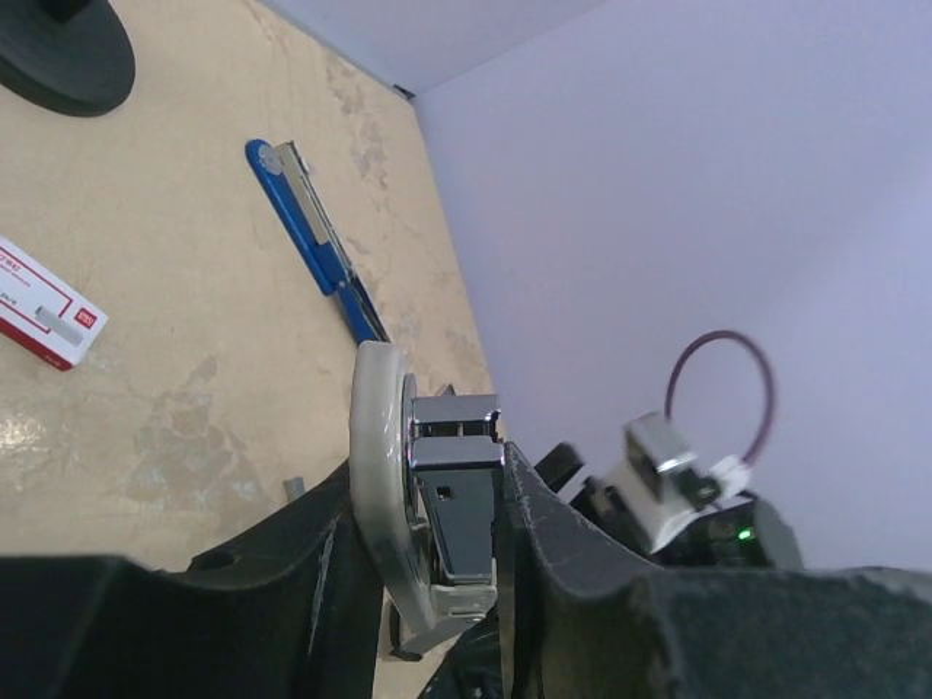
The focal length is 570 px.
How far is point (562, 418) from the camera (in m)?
0.897
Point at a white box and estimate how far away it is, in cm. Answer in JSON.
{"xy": [47, 316], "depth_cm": 29.9}
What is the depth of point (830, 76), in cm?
72.5
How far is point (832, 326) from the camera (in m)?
0.749
